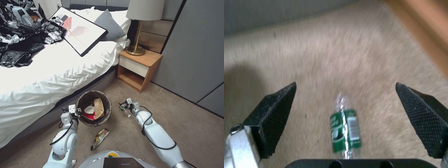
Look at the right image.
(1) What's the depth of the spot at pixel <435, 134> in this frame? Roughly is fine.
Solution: 77 millimeters
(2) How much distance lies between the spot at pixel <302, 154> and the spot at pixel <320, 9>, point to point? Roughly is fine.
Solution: 383 millimeters
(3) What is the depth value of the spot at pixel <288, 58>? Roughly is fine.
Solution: 350 millimeters
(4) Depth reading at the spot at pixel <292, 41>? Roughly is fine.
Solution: 374 millimeters
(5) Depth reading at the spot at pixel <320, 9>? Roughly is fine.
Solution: 436 millimeters
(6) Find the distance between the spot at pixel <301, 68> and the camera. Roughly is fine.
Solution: 337 millimeters
